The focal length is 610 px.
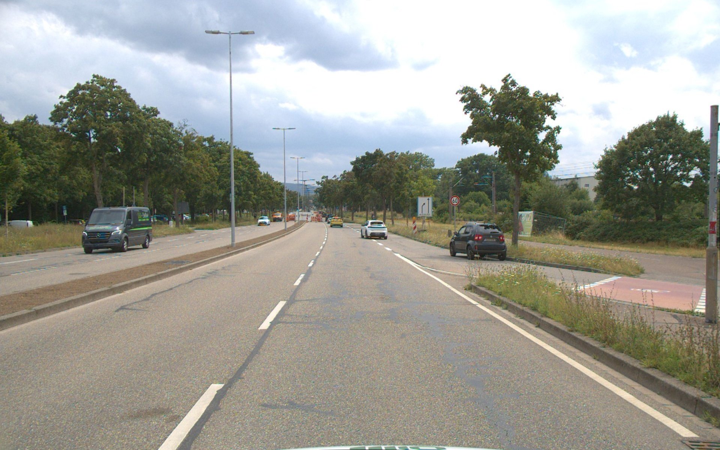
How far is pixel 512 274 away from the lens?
11.8 meters

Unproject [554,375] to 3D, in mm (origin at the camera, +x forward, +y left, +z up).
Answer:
(6142, -1907, -1487)

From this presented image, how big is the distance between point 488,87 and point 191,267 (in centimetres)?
1879

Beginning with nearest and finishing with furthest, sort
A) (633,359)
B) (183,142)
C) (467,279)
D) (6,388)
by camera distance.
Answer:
1. (6,388)
2. (633,359)
3. (467,279)
4. (183,142)

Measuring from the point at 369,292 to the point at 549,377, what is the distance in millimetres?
7157

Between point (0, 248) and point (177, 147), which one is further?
point (177, 147)

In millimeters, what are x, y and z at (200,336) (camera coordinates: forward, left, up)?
(7984, 2182, -1441)

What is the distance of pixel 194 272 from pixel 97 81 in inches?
1363

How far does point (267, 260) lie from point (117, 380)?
16.9 meters

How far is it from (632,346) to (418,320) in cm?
344

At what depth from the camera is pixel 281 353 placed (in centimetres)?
694

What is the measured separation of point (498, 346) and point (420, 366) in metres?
1.53

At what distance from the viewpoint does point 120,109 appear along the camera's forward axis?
47.5m

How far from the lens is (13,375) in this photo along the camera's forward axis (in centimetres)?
584

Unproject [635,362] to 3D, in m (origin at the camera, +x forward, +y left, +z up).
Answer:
(6.26, -2.79, -1.39)

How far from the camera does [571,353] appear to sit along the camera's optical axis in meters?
7.24

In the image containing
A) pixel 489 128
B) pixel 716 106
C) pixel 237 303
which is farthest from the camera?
pixel 489 128

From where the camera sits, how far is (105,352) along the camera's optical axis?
23.0 feet

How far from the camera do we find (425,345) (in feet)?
24.6

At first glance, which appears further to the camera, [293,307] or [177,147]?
[177,147]

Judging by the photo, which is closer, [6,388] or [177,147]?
[6,388]

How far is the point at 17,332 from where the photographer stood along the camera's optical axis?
805 centimetres

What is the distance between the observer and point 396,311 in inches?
412
